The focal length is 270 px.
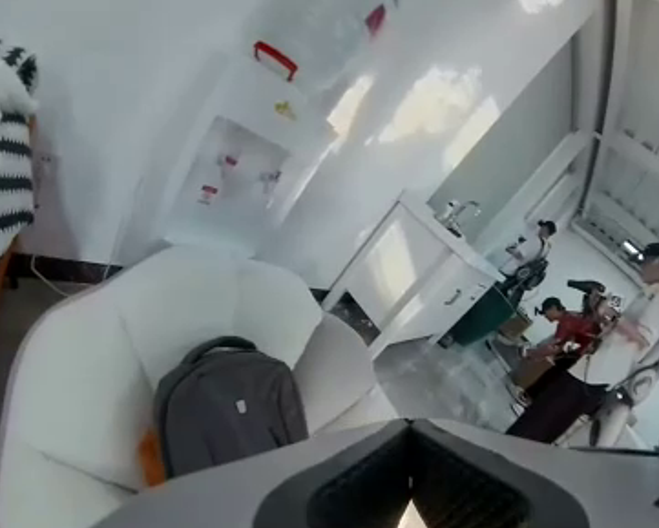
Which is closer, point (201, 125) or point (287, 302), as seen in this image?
point (201, 125)

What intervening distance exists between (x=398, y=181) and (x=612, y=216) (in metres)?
4.23

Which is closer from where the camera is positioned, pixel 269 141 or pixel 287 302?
pixel 269 141

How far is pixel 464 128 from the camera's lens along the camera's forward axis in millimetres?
1247

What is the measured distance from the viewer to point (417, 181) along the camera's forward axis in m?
1.37

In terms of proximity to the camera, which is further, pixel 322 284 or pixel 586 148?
pixel 586 148

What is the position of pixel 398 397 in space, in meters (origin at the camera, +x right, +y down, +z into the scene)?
(0.348, 0.721, 1.347)

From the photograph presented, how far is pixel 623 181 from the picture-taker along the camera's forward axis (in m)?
2.28

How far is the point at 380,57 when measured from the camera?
83.5 centimetres

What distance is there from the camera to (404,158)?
48.12 inches

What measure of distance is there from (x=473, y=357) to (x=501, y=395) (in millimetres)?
470

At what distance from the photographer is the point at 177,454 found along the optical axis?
32.9cm

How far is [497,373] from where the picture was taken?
7.692 ft

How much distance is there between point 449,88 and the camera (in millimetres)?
1032

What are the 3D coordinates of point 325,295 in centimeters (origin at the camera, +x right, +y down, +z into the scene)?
(-2.5, 18.4, 165.7)

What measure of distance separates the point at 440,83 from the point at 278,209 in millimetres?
895

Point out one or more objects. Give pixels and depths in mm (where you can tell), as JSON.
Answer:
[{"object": "backpack", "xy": [230, 406], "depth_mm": 432}, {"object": "armchair", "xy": [92, 353]}]

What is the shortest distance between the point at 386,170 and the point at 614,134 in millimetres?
2900
